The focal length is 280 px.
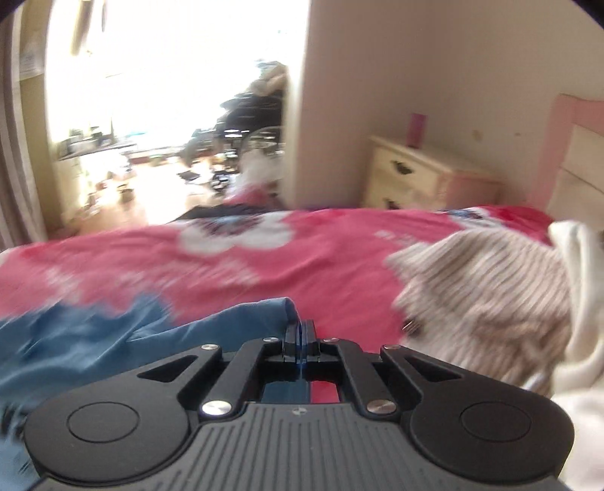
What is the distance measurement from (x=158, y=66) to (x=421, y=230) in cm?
277.1

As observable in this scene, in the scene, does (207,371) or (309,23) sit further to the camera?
(309,23)

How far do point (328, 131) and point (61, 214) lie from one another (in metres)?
1.69

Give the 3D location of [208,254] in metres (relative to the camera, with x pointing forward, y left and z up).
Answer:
(0.387, 0.131, 0.006)

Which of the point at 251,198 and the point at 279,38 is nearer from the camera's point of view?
the point at 251,198

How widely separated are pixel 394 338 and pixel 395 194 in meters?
0.97

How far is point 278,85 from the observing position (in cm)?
138.4

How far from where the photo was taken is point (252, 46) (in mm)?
2181

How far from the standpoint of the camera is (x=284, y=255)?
0.40 metres

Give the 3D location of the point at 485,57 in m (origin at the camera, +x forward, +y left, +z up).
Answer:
(0.843, -0.860, 0.940)

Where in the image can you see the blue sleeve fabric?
(261, 314)

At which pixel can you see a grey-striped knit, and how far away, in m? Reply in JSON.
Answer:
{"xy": [491, 287], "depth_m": 0.270}

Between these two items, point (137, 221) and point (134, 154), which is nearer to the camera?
point (137, 221)

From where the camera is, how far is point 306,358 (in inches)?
3.66

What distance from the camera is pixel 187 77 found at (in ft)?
6.99

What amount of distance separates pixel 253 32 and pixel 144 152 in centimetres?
161.4

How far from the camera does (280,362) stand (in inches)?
3.43

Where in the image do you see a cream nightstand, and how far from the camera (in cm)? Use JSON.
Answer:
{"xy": [423, 178], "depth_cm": 95.9}

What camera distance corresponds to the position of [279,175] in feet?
5.24

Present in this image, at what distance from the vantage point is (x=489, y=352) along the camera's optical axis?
238 millimetres
